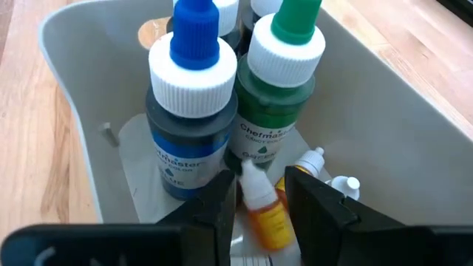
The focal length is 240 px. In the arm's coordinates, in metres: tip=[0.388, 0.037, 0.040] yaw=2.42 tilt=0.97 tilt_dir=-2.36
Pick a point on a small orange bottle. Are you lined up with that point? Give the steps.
Small orange bottle: pixel (264, 203)
Spot straight below the gripper: (254, 191)
Error right in the image ≈ 0.006 m
Error up in the image ≈ -0.005 m
Image right, in the arm's axes = (cos(yaw), sin(yaw)) = (cos(2.42), sin(2.42)) = (-0.751, 0.661)
Image up, in the arm's axes = (-sin(yaw), cos(yaw)) = (-0.661, -0.751)
Move = error right × image right + error up × image up = 0.006 × (-0.751, 0.661) + (-0.005) × (-0.661, -0.751) = (-0.001, 0.008) m
New position = tip + move = (0.388, 0.037) + (-0.001, 0.008) = (0.387, 0.045) m
Distance to move = √((-0.001)² + 0.008²) = 0.008 m
Lined up (within 0.02 m)? 0.008 < 0.02, so yes
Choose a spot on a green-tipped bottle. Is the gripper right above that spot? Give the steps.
Green-tipped bottle: pixel (277, 96)
Spot straight below the gripper: (254, 191)
Error right in the image ≈ 0.004 m
Error up in the image ≈ 0.022 m
Image right, in the arm's axes = (cos(yaw), sin(yaw)) = (cos(2.42), sin(2.42)) = (-0.751, 0.661)
Image up, in the arm's axes = (-sin(yaw), cos(yaw)) = (-0.661, -0.751)
Move = error right × image right + error up × image up = 0.004 × (-0.751, 0.661) + 0.022 × (-0.661, -0.751) = (-0.018, -0.014) m
New position = tip + move = (0.388, 0.037) + (-0.018, -0.014) = (0.370, 0.023) m
Distance to move = √((-0.018)² + (-0.014)²) = 0.023 m
Lined up (within 0.02 m)? 0.023 ≥ 0.02, so no
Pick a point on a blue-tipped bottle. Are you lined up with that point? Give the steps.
Blue-tipped bottle: pixel (188, 111)
Spot straight below the gripper: (254, 191)
Error right in the image ≈ -0.031 m
Error up in the image ≈ 0.005 m
Image right, in the arm's axes = (cos(yaw), sin(yaw)) = (cos(2.42), sin(2.42)) = (-0.751, 0.661)
Image up, in the arm's axes = (-sin(yaw), cos(yaw)) = (-0.661, -0.751)
Move = error right × image right + error up × image up = -0.031 × (-0.751, 0.661) + 0.005 × (-0.661, -0.751) = (0.020, -0.024) m
New position = tip + move = (0.388, 0.037) + (0.020, -0.024) = (0.408, 0.013) m
Distance to move = √(0.020² + (-0.024)²) = 0.031 m
Lined up (within 0.02 m)? 0.031 ≥ 0.02, so no
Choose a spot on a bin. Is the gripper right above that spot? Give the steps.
Bin: pixel (400, 126)
Spot straight below the gripper: (254, 191)
Error right in the image ≈ 0.067 m
Error up in the image ≈ 0.021 m
Image right, in the arm's axes = (cos(yaw), sin(yaw)) = (cos(2.42), sin(2.42)) = (-0.751, 0.661)
Image up, in the arm's axes = (-sin(yaw), cos(yaw)) = (-0.661, -0.751)
Move = error right × image right + error up × image up = 0.067 × (-0.751, 0.661) + 0.021 × (-0.661, -0.751) = (-0.064, 0.029) m
New position = tip + move = (0.388, 0.037) + (-0.064, 0.029) = (0.324, 0.066) m
Distance to move = √((-0.064)² + 0.029²) = 0.070 m
Lined up (within 0.02 m)? 0.070 ≥ 0.02, so no
